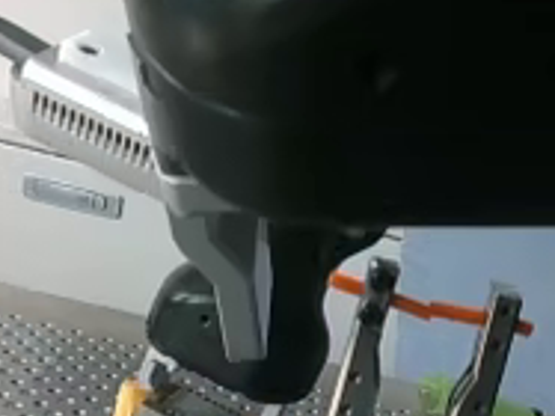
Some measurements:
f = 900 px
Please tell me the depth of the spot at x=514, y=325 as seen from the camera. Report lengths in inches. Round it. ~7 in.
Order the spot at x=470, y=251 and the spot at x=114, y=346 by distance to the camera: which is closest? The spot at x=114, y=346.
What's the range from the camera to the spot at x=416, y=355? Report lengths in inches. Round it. ~31 in.
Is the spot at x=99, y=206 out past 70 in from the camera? Nope.
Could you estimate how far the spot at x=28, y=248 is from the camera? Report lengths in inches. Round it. ~45 in.
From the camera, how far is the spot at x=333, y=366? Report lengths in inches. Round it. ~26 in.
